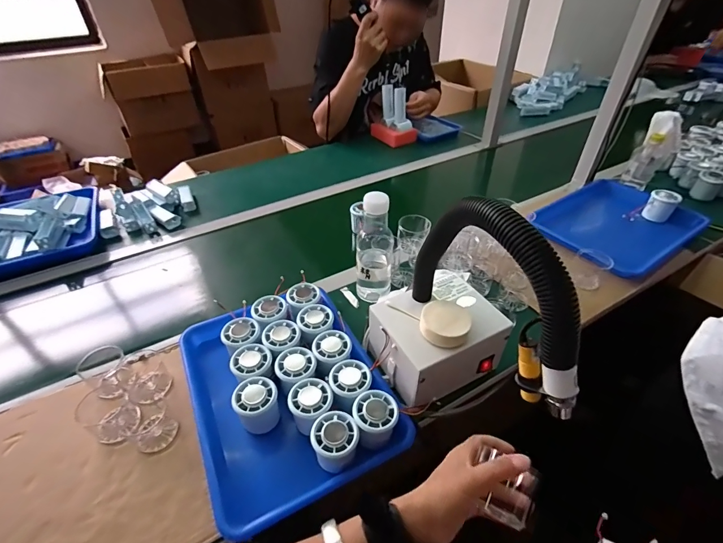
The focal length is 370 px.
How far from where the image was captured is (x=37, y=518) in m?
0.403

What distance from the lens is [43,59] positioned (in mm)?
2008

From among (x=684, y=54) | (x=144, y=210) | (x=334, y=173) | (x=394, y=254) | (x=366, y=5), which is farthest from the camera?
(x=684, y=54)

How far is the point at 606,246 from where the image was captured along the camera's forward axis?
32.01 inches

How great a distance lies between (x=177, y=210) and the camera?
944 mm

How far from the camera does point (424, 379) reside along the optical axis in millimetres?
465

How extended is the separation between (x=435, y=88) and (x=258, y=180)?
81.4 cm

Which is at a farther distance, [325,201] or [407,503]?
[325,201]

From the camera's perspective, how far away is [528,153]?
1866mm

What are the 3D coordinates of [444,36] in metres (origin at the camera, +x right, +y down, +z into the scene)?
(0.442, -1.253, 1.989)

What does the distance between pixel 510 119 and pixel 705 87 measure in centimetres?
79.7

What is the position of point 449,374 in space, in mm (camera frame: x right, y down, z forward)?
(119, 140, 497)

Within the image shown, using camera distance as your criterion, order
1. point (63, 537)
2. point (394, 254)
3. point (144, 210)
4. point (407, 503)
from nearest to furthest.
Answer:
point (407, 503), point (63, 537), point (394, 254), point (144, 210)

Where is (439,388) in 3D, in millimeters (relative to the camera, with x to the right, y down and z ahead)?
(106, 161, 500)

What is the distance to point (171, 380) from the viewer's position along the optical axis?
54.5 cm

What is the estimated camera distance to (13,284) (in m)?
0.712

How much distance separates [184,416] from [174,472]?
7.6 cm

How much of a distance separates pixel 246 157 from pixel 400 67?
64.2cm

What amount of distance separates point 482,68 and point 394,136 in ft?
3.162

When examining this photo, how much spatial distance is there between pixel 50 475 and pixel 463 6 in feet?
7.644

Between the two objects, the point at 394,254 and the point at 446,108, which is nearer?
the point at 394,254

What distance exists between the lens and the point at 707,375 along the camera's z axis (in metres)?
0.476

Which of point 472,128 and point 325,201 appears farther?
point 472,128
